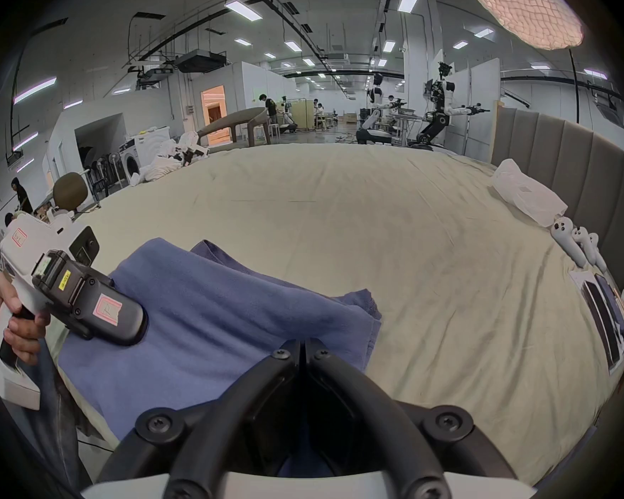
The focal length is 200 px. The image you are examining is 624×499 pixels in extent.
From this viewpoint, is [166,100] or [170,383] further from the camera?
[166,100]

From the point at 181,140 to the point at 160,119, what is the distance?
23.972 feet

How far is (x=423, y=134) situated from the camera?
209.1 cm

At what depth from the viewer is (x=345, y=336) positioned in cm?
11.2

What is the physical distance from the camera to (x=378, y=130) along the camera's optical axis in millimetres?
3446

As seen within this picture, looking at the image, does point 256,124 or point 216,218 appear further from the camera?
point 256,124

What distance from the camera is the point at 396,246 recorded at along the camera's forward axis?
0.22 metres

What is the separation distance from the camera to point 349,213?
28.7 centimetres

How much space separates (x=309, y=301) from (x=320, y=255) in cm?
9.8

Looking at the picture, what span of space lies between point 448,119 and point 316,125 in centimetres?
542.2

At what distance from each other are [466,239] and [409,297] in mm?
153

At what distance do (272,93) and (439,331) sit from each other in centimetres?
788.6

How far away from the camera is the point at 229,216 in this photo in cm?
30.1

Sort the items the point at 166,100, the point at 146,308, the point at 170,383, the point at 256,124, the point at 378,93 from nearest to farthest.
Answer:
1. the point at 170,383
2. the point at 146,308
3. the point at 256,124
4. the point at 378,93
5. the point at 166,100

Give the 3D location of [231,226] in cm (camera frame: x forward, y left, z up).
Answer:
(27.2, 11.5, 3.3)

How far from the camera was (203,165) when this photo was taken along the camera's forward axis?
0.73 metres

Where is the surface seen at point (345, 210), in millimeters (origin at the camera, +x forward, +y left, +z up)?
(296, -51, 59)

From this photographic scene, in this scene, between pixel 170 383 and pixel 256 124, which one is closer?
pixel 170 383

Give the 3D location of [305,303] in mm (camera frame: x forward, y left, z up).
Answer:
(119, 4, -32)

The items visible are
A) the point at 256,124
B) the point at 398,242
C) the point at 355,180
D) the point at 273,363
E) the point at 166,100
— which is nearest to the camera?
the point at 273,363

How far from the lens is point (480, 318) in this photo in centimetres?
13.2

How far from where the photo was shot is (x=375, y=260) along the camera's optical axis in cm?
20.4

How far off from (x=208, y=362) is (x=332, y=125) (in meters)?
7.43
